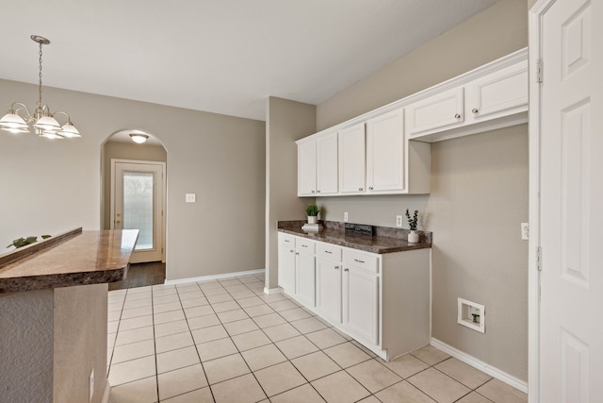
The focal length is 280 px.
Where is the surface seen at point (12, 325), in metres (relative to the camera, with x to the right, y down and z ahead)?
(-0.81, 0.35, 0.78)

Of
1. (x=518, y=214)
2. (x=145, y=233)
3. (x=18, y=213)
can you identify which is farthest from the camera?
(x=145, y=233)

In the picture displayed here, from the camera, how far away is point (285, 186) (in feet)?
13.4

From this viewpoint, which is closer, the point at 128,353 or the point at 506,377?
the point at 506,377

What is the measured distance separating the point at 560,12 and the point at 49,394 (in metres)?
2.21

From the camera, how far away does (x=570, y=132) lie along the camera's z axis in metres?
1.03

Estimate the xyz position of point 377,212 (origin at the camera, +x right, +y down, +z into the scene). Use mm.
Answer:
(845, 126, 3113)

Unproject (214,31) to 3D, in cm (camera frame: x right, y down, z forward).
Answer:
(-77, -149, 246)

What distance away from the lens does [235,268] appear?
4816 millimetres

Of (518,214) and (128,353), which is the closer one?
(518,214)

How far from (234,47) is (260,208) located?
286 cm

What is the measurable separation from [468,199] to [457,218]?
0.59ft

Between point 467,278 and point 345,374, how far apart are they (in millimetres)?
1224

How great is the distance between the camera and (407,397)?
1.85 metres

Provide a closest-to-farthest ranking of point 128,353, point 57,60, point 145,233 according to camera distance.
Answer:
point 128,353 < point 57,60 < point 145,233

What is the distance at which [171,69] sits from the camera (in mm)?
3156

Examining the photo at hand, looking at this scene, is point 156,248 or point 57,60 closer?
point 57,60

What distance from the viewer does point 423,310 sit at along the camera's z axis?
98.0 inches

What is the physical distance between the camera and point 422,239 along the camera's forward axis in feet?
8.50

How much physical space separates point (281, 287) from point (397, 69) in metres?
3.11

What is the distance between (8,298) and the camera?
775 mm

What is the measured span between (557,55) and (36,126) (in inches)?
136

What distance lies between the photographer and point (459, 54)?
235cm
